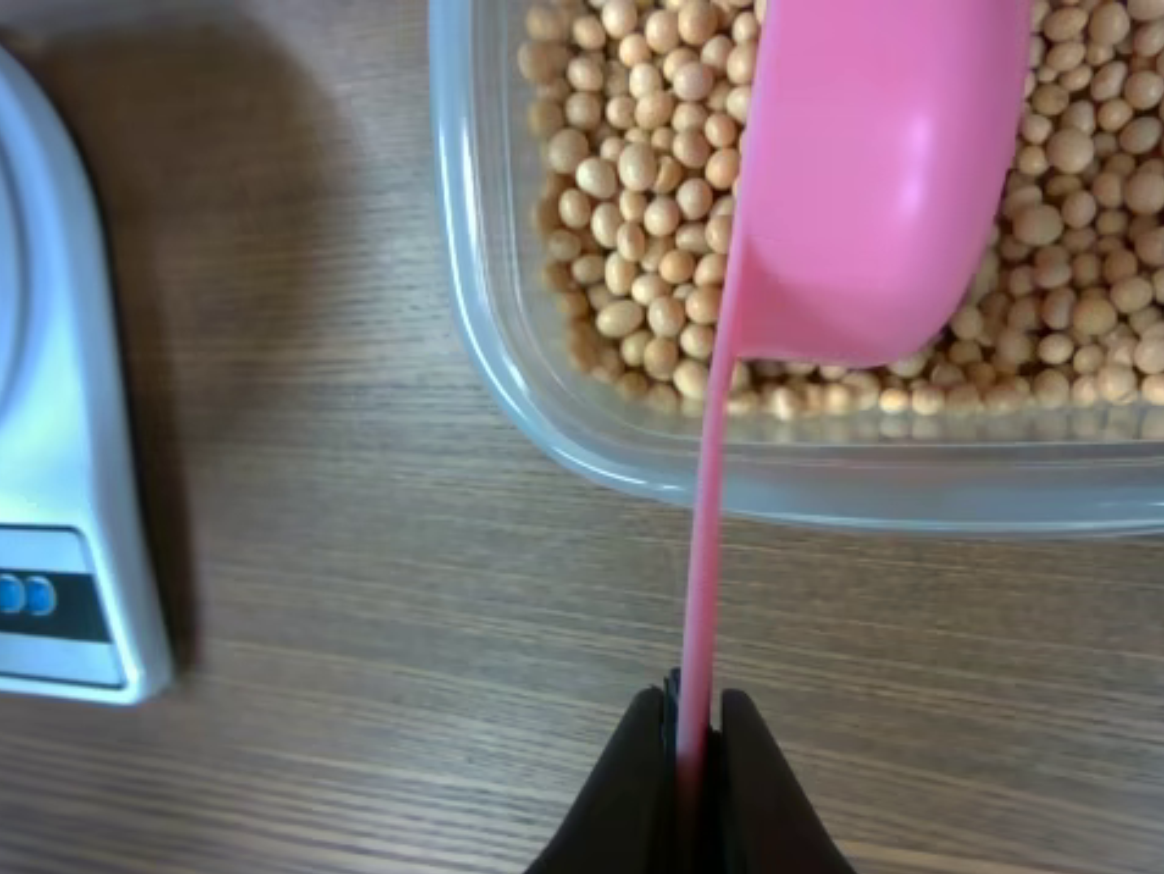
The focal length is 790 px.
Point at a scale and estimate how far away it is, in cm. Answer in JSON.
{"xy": [45, 626], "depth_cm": 25.0}
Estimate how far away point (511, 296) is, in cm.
13.2
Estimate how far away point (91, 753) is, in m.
0.28
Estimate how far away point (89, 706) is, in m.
0.28
